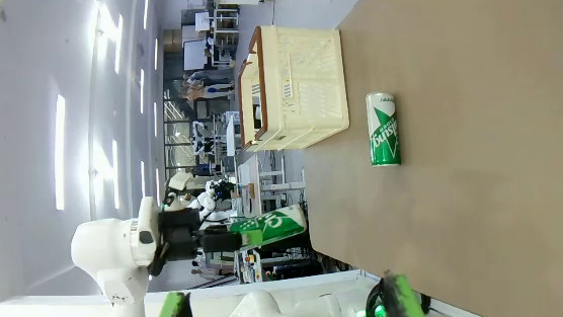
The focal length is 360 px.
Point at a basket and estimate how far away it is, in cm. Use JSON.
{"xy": [290, 81], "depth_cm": 79.2}
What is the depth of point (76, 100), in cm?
324.7
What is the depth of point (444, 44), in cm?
48.4
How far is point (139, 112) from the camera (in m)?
4.768
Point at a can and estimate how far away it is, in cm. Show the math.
Position in the image: (380, 103)
Edges: (379, 92), (386, 165)
Span in the image = √((386 - 379)² + (165 - 92)²) = 73 px
Real span ≈ 12.9 cm
Distance from the camera = focal length × real span / span in the image = 360 × 12.9 / 73 = 63.6 cm
